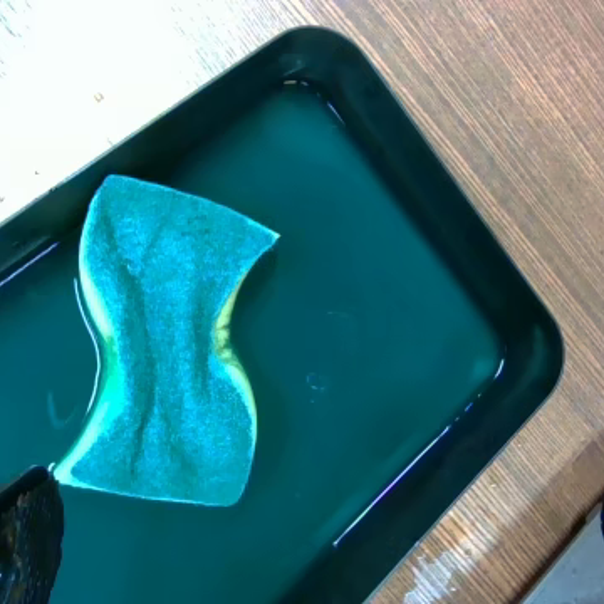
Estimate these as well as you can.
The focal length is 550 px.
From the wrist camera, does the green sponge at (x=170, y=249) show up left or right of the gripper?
left
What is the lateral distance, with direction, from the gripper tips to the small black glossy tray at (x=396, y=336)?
right: 3.1 cm
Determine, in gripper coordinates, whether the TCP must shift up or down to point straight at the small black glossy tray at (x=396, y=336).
down
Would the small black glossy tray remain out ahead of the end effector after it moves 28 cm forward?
no
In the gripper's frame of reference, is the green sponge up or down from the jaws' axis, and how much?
up: 0.4 cm
